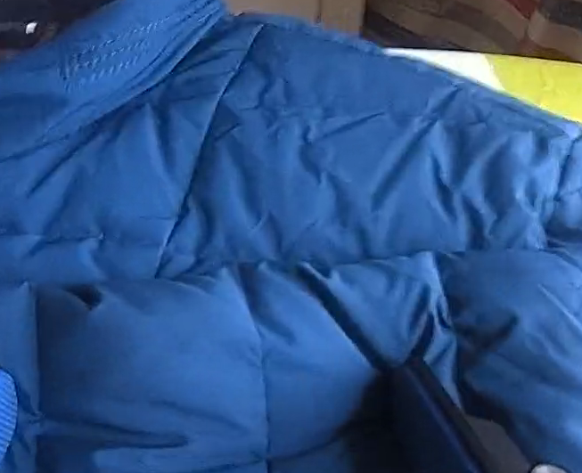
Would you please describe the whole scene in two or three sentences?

A puffy, quilted garment is spread out and fills most of the view, with stitched seams and many creases in its fabric. A dark, elongated object is at the bottom right, and a bit of ribbed material shows at the left edge. Behind the garment are a yellow and white surface and some patterned material.

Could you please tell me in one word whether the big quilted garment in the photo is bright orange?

No

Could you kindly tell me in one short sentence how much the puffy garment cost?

I'm afraid its price can't be told from the photo.

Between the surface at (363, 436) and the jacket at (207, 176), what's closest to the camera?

surface at (363, 436)

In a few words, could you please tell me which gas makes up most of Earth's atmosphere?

Nitrogen gas

